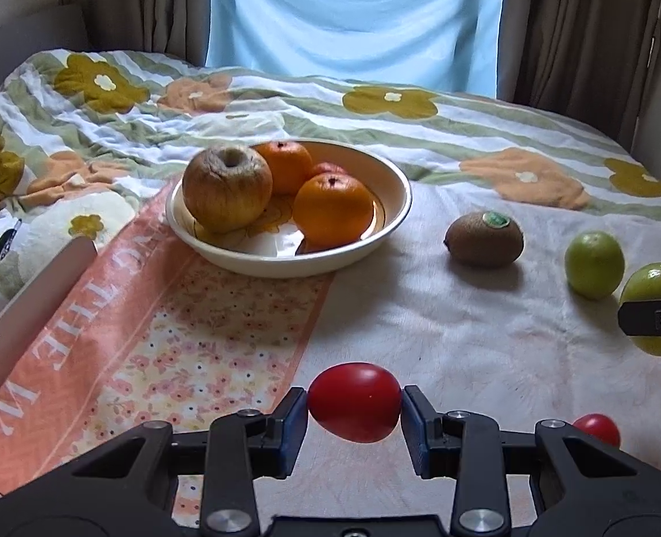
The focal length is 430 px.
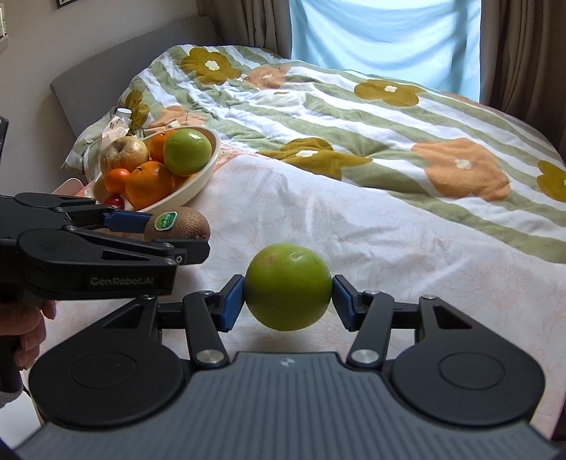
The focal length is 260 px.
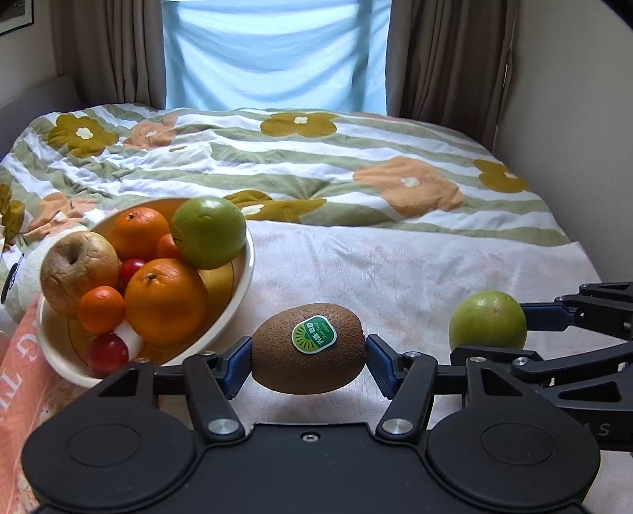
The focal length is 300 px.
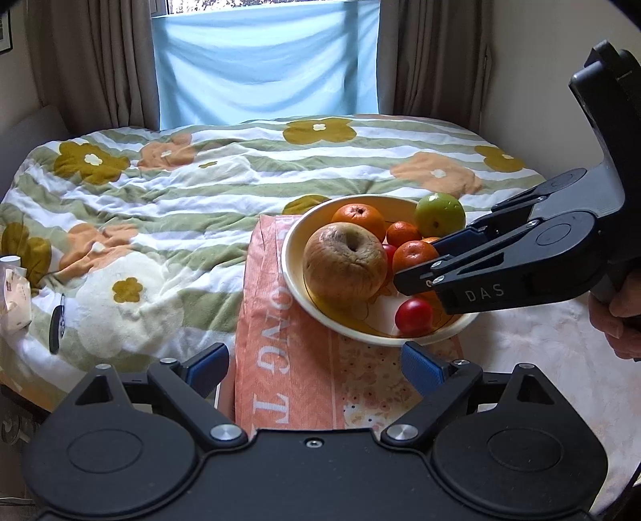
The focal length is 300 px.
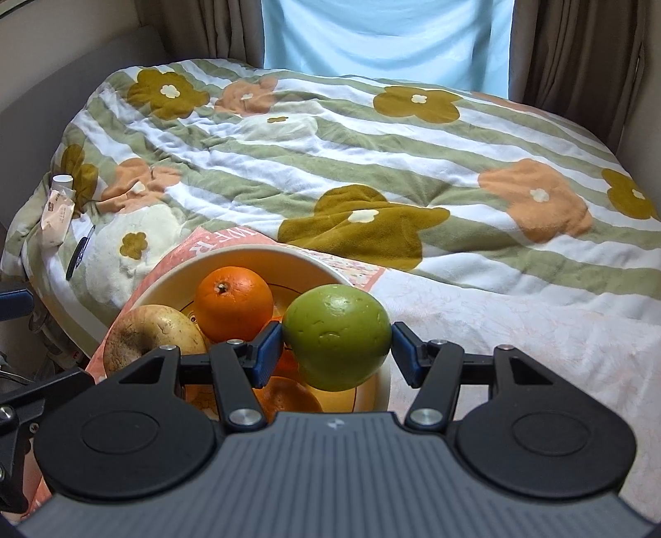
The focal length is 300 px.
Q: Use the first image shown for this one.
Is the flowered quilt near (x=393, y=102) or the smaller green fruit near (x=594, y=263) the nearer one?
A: the smaller green fruit
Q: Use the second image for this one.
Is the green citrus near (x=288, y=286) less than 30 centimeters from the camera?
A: yes
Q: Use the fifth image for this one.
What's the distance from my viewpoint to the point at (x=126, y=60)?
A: about 90.5 centimeters
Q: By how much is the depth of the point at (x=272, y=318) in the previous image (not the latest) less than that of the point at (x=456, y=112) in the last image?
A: 51.6 centimeters
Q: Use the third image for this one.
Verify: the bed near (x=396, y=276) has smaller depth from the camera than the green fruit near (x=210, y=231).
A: no
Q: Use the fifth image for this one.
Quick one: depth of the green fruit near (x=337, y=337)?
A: about 11.8 centimeters
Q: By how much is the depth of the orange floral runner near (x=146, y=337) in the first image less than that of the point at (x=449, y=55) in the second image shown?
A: 68.9 centimeters
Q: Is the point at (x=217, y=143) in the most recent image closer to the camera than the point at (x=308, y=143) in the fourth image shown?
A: yes
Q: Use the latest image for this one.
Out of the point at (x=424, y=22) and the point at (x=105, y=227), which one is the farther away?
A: the point at (x=424, y=22)
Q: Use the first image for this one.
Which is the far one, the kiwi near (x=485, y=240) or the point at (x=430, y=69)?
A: the point at (x=430, y=69)
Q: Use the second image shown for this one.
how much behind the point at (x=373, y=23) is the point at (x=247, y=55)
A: about 23.6 centimeters
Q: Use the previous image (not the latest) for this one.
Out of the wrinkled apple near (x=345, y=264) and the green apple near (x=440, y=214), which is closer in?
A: the wrinkled apple
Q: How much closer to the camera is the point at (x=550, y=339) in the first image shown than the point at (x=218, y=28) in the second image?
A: 110.6 centimeters
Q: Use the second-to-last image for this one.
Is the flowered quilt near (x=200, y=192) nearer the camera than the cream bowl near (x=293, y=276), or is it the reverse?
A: the cream bowl
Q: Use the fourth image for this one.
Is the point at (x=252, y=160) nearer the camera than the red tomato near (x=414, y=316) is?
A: no
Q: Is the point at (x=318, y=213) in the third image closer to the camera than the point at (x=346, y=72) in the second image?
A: yes
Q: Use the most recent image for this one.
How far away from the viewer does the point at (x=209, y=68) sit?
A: about 106.7 centimeters
